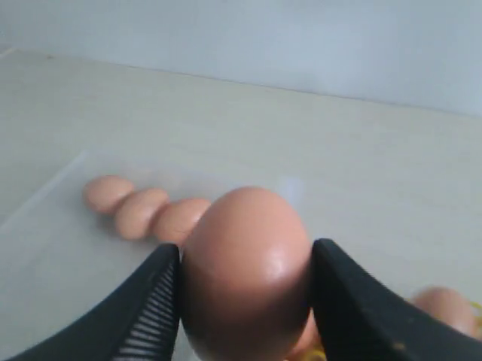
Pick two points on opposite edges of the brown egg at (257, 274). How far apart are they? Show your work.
Actual size ≈ 3.5 cm
Endpoints: (183, 274), (309, 274)
Apparent size = 309 − 183 = 126 px
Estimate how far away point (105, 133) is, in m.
0.500
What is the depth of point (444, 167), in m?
0.388
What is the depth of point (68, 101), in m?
0.567
